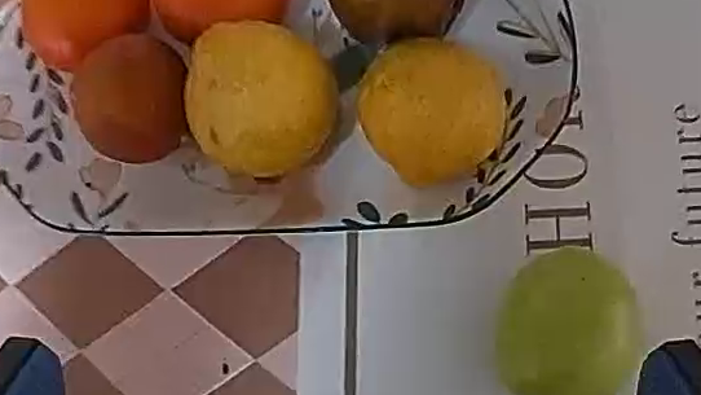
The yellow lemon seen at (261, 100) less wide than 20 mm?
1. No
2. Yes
1
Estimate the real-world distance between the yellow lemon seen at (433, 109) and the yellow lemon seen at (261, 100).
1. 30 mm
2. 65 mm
2
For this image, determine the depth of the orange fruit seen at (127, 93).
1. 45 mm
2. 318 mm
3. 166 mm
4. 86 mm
2
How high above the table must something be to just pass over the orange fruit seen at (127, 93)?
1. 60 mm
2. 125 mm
1
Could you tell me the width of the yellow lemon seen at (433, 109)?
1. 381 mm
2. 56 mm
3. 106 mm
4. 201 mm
2
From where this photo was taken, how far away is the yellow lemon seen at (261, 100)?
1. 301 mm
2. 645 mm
1
